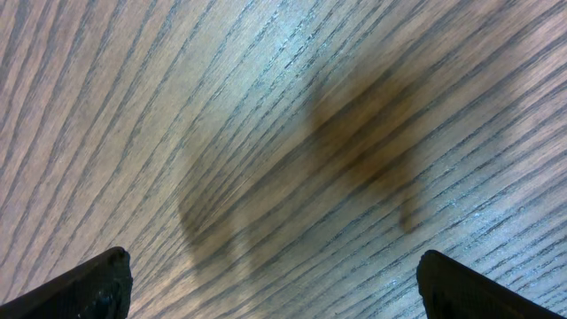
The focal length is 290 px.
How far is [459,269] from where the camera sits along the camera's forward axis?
0.252 feet

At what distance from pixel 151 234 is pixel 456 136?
0.134 metres

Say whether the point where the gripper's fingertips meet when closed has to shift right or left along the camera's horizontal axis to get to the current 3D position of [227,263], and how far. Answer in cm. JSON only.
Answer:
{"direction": "left", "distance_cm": 2.4}

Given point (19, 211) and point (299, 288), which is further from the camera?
point (19, 211)

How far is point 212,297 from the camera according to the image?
5.39 inches

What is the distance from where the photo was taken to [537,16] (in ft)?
0.276

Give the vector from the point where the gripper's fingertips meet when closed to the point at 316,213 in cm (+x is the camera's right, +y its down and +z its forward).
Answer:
(1.4, -1.3, 2.0)

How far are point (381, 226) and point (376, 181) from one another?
1.9 cm

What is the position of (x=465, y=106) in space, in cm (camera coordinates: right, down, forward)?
(6.1, -1.7, 9.4)

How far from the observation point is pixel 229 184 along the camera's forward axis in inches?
4.70

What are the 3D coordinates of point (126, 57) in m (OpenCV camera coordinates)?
(-0.062, -0.040, 0.114)

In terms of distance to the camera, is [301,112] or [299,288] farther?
[299,288]

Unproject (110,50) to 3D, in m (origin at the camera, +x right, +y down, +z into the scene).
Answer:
(-0.069, -0.043, 0.115)

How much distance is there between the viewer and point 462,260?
0.108 meters

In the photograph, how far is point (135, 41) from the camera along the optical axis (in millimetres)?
111

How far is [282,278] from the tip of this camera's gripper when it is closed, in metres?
0.036

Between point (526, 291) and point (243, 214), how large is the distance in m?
0.111

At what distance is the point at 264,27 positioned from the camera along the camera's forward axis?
0.100 m

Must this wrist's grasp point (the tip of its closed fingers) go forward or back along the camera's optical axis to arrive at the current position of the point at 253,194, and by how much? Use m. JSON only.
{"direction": "forward", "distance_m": 0.024}

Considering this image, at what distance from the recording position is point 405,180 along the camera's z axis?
10.4cm

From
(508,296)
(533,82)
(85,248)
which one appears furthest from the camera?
(85,248)

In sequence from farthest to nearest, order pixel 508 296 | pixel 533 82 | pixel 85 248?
pixel 85 248
pixel 533 82
pixel 508 296

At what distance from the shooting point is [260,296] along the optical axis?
0.131 meters

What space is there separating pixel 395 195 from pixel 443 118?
3.2 centimetres

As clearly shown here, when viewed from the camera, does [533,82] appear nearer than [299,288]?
Yes

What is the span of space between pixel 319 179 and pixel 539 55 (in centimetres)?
7.9

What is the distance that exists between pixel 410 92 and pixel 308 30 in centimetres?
4.0
